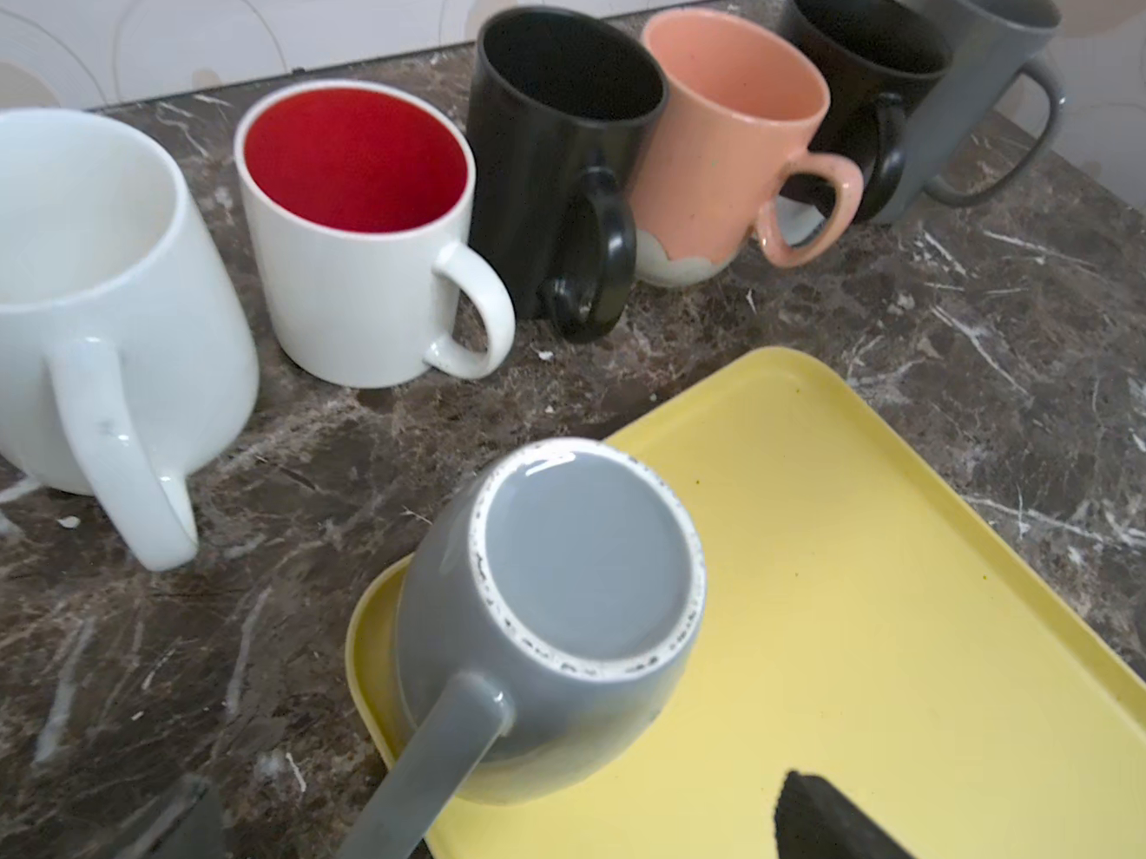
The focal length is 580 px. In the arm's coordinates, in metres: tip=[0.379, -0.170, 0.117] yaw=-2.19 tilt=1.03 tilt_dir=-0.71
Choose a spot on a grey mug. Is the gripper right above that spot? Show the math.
Grey mug: at (553, 593)
Spot straight below the gripper: (447, 839)
Gap right in the image ≈ 0.012 m
Gap up in the image ≈ 0.038 m
Image right, in the arm's axes = (cos(yaw), sin(yaw)) = (cos(-2.19), sin(-2.19)) = (-0.580, -0.814)
Image up, in the arm's axes = (-sin(yaw), cos(yaw)) = (0.814, -0.580)
Move = gap right × image right + gap up × image up = 0.012 × (-0.580, -0.814) + 0.038 × (0.814, -0.580) = (0.024, -0.032) m
Goal = tip + move = (0.379, -0.170) + (0.024, -0.032) = (0.403, -0.202) m
Length of the move = √(0.024² + (-0.032)²) = 0.040 m
Lined up (within 0.02 m)? 0.040 ≥ 0.02, so no
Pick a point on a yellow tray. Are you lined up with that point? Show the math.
Yellow tray: at (895, 665)
Spot straight below the gripper: (447, 839)
Gap right in the image ≈ 0.181 m
Gap up in the image ≈ 0.058 m
Image right, in the arm's axes = (cos(yaw), sin(yaw)) = (cos(-2.19), sin(-2.19)) = (-0.580, -0.814)
Image up, in the arm's axes = (-sin(yaw), cos(yaw)) = (0.814, -0.580)
Move = gap right × image right + gap up × image up = 0.181 × (-0.580, -0.814) + 0.058 × (0.814, -0.580) = (-0.058, -0.181) m
Goal = tip + move = (0.379, -0.170) + (-0.058, -0.181) = (0.321, -0.351) m
Length of the move = √((-0.058)² + (-0.181)²) = 0.190 m
Lined up (within 0.02 m)? 0.190 ≥ 0.02, so no
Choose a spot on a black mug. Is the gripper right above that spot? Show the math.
Black mug: at (565, 87)
Spot straight below the gripper: (447, 839)
Gap right in the image ≈ 0.037 m
Gap up in the image ≈ 0.284 m
Image right, in the arm's axes = (cos(yaw), sin(yaw)) = (cos(-2.19), sin(-2.19)) = (-0.580, -0.814)
Image up, in the arm's axes = (-sin(yaw), cos(yaw)) = (0.814, -0.580)
Move = gap right × image right + gap up × image up = 0.037 × (-0.580, -0.814) + 0.284 × (0.814, -0.580) = (0.210, -0.195) m
Goal = tip + move = (0.379, -0.170) + (0.210, -0.195) = (0.589, -0.365) m
Length of the move = √(0.210² + (-0.195)²) = 0.287 m
Lined up (within 0.02 m)? 0.287 ≥ 0.02, so no
